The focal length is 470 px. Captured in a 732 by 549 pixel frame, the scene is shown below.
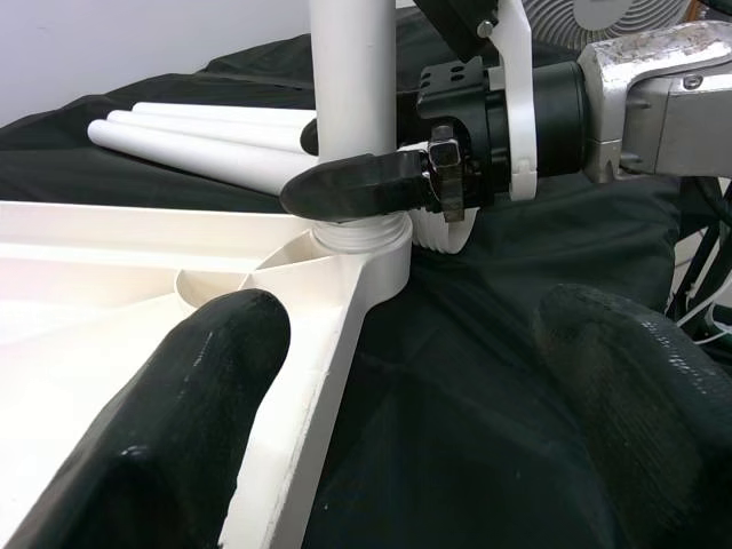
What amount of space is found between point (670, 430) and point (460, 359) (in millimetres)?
146

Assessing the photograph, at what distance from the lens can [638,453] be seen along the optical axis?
6.7 centimetres

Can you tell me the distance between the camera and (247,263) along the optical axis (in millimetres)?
266

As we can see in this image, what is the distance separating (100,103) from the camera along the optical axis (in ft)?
1.748

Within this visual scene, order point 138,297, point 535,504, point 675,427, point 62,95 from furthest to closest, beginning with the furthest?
point 62,95, point 138,297, point 535,504, point 675,427

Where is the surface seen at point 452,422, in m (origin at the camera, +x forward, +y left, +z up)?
(0.183, -0.032, -0.060)

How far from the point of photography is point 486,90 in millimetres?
194

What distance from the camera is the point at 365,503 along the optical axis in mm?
167

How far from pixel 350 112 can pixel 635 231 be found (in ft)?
0.644

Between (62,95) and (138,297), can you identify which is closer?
(138,297)

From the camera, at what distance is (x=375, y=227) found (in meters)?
0.233

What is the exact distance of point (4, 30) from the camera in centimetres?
47.3

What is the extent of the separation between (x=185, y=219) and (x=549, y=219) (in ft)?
0.744

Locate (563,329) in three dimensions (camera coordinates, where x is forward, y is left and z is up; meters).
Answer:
(0.090, -0.037, -0.011)

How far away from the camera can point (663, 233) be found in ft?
0.935

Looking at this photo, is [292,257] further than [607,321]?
Yes

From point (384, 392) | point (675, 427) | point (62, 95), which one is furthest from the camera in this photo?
point (62, 95)

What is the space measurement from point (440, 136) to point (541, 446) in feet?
0.412

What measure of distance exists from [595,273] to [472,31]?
0.474ft

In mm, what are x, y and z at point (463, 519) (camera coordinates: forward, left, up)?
(156, -31, -84)

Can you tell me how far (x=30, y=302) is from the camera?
263 mm

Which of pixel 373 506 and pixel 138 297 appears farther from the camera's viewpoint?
pixel 138 297

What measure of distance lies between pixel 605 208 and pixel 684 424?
0.285 meters
